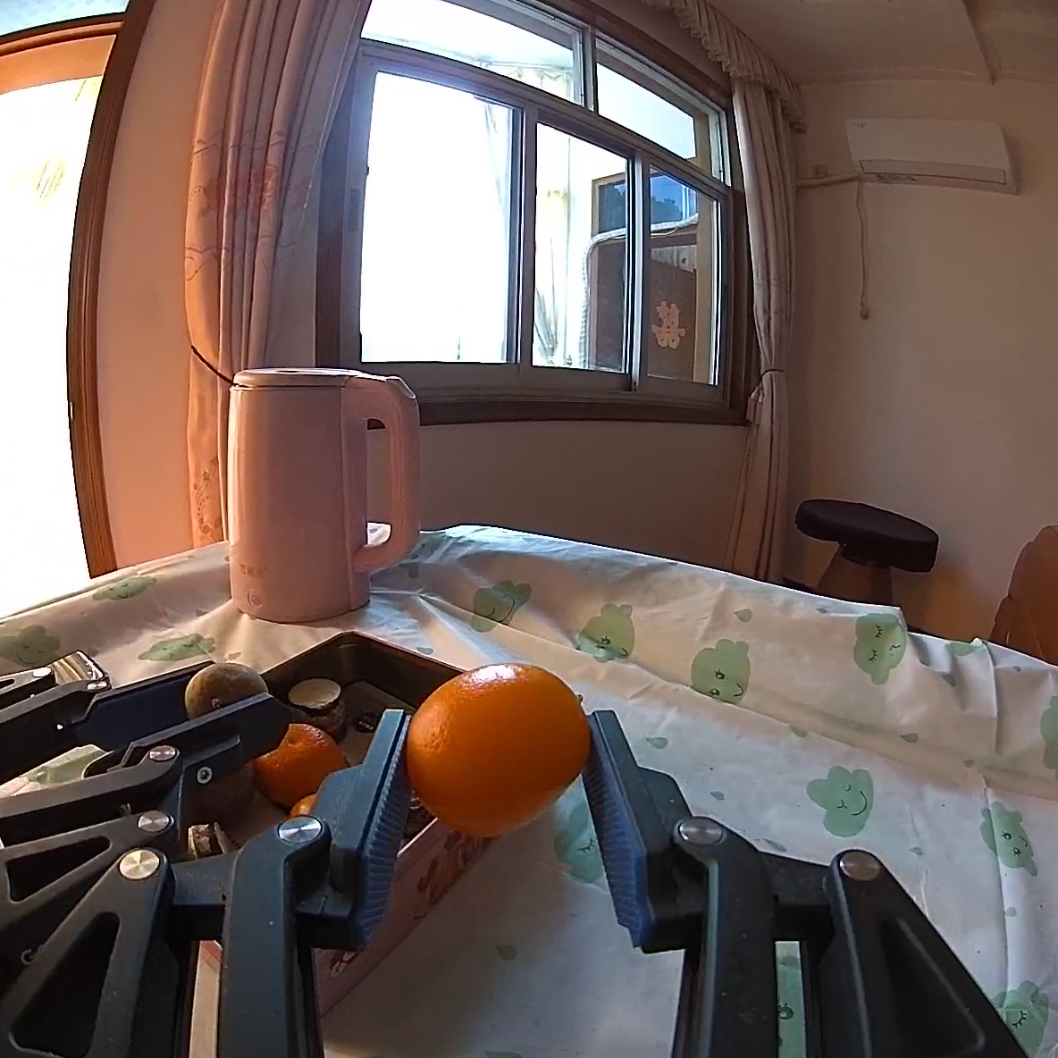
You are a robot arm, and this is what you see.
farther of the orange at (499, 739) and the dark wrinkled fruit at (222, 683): The dark wrinkled fruit.
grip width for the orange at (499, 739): 37 mm.
